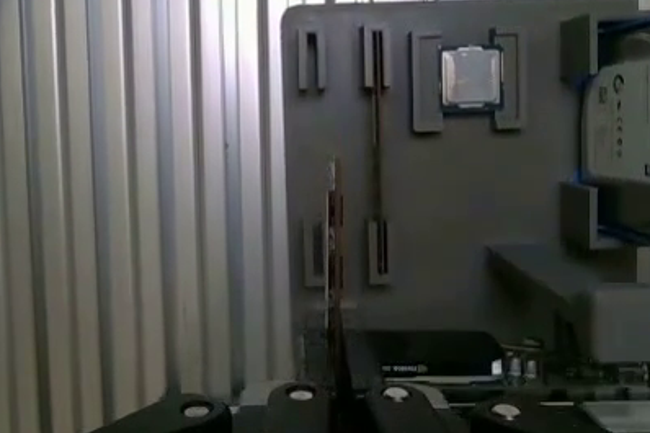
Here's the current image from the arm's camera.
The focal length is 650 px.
1. For a two-finger grasp, how wide is the small square silver processor chip? Round it.
The real-world width of the small square silver processor chip is close to 3cm.
2. Report the depth value at the small square silver processor chip. Round it.
The small square silver processor chip appears at a camera distance of 36cm.
